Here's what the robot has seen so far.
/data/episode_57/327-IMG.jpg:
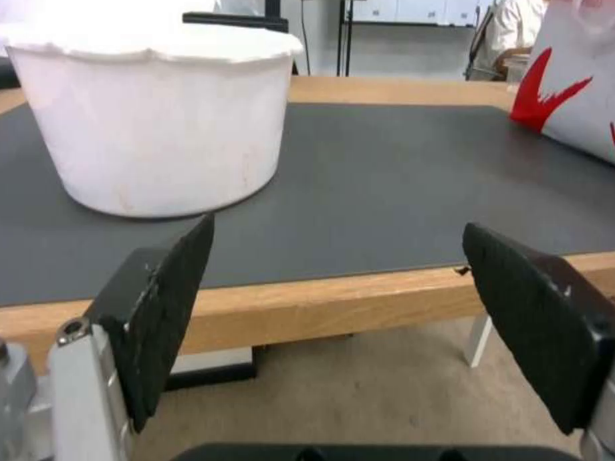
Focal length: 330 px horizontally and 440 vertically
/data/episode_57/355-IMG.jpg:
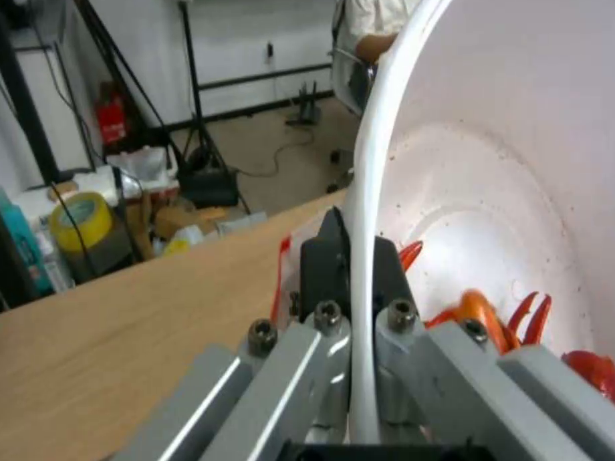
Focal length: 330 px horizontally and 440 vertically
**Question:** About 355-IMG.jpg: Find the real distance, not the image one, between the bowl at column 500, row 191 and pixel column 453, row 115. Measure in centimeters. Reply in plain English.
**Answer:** I'd say 5.0 cm.

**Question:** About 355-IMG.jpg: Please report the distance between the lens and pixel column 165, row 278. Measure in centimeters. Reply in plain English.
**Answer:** Around 58.2 cm.

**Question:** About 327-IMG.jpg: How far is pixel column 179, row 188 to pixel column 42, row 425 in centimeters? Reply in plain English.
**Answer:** 18.6 cm

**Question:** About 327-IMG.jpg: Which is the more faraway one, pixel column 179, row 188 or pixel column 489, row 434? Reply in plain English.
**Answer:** Pixel column 489, row 434 lies farther out.

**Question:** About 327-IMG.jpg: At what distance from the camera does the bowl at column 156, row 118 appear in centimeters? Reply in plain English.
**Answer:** About 21.7 cm.

